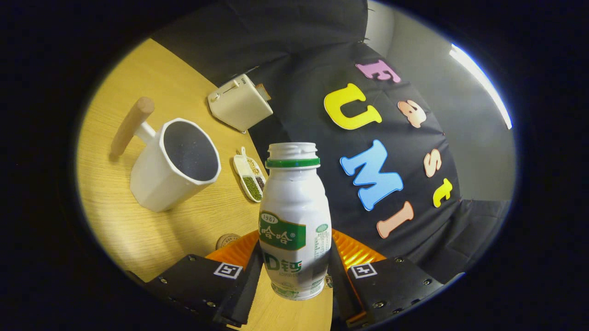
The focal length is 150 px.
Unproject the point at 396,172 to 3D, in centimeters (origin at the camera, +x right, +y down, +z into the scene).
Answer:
(53.7, 0.7, 68.7)

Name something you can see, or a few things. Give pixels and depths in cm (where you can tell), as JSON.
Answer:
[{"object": "white plastic bottle", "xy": [294, 216], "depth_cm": 8.8}, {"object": "small white divided dish", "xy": [249, 174], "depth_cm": 44.0}, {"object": "small round brown coaster", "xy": [227, 240]}, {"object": "wooden table", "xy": [138, 230]}, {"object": "cream toaster", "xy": [239, 102], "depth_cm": 37.7}, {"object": "white cup", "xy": [172, 165]}]

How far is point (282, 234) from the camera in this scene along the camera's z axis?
0.295ft

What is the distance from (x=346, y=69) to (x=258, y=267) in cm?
106.8

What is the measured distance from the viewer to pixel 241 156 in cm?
44.2

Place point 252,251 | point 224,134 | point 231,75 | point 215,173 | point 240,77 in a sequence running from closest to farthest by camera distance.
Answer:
point 252,251
point 215,173
point 240,77
point 224,134
point 231,75

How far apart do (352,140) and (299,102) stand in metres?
0.357

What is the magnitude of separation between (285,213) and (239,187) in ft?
1.071

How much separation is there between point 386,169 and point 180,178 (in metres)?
0.820

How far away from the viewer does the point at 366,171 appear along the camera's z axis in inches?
27.67

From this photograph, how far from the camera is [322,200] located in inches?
3.88

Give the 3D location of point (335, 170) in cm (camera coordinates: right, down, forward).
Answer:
(19.0, -0.7, 71.7)

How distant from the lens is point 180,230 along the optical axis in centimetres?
14.5

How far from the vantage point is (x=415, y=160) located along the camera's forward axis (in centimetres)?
67.2

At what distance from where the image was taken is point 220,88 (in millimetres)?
366

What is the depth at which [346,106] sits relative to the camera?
70.3 cm

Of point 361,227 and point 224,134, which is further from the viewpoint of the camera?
point 361,227

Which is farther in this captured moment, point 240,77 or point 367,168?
point 367,168
